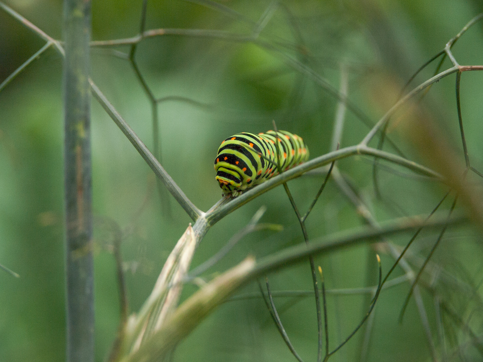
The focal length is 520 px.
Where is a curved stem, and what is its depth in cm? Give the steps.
Position in the image: (310, 166)
Endpoints: (206, 215), (435, 172)
Apparent size = √((435 − 206)² + (215 − 172)²) = 233 px
True size ≈ 5.1 cm
Depth = focal length × true size / apparent size = 520 × 5.1 / 233 = 11.4 cm
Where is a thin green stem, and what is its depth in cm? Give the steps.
Position in the image: (147, 155)
Endpoints: (89, 80), (197, 218)
Apparent size = √((197 − 89)² + (218 − 80)²) = 175 px
True size ≈ 4.0 cm
Depth = focal length × true size / apparent size = 520 × 4.0 / 175 = 11.9 cm
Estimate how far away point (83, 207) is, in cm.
9.5
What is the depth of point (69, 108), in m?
0.09
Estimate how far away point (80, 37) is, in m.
0.09
